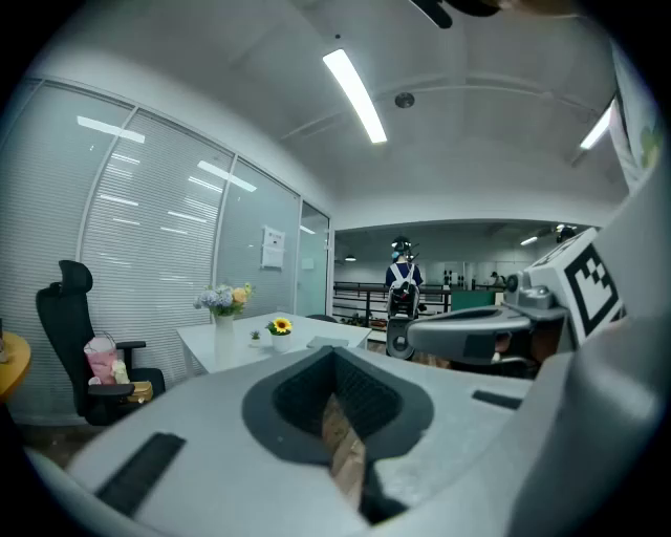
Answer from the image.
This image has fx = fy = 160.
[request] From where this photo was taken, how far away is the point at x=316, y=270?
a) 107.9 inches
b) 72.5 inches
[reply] a) 107.9 inches
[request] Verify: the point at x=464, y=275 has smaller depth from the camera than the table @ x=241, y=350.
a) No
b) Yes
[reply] a) No
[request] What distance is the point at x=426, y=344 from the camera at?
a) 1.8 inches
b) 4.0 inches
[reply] b) 4.0 inches
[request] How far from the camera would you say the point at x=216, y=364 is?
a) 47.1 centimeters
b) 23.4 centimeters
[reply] a) 47.1 centimeters
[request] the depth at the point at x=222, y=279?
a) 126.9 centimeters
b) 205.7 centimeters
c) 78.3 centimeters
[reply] a) 126.9 centimeters
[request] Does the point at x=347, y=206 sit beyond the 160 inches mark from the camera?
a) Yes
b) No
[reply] b) No
